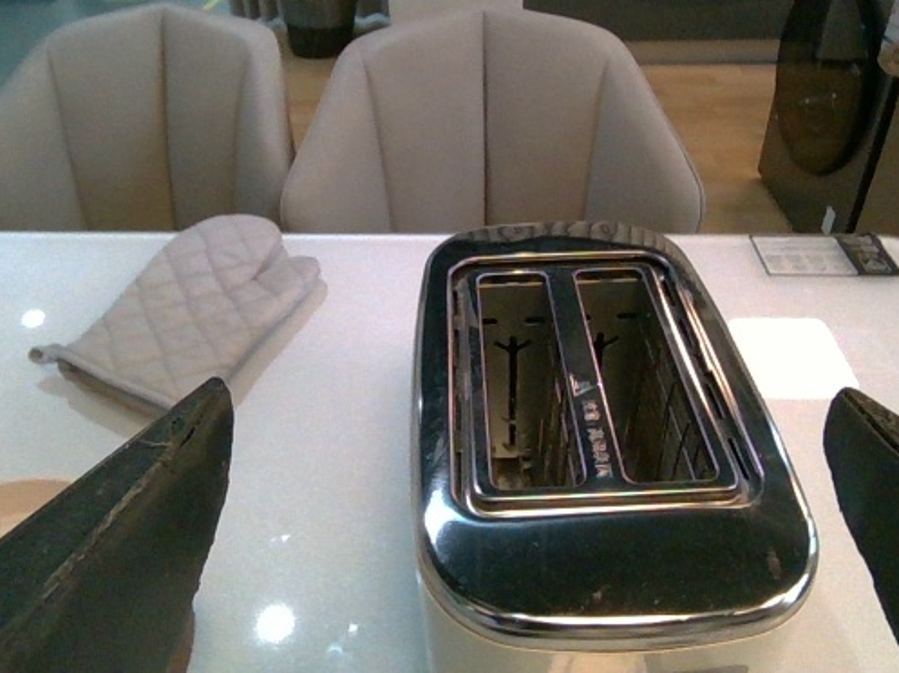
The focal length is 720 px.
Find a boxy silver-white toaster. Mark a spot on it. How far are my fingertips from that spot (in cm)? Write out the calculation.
Where the fingertips would meet: pixel (525, 408), depth ~ 10.0 cm
Boxy silver-white toaster: pixel (605, 529), depth ~ 26.2 cm
Forward = object depth - fingertip depth = 26.2 - 10.0 = 16.2 cm
Right of the fingertips ~ 4.2 cm
Down from the fingertips ~ 8.1 cm
Distance = sqrt(forward**2 + right**2 + down**2) = sqrt(16.2**2 + 4.2**2 + 8.1**2) = 18.6 cm
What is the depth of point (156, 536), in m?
0.078
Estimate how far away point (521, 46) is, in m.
0.892
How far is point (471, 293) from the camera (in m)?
0.386
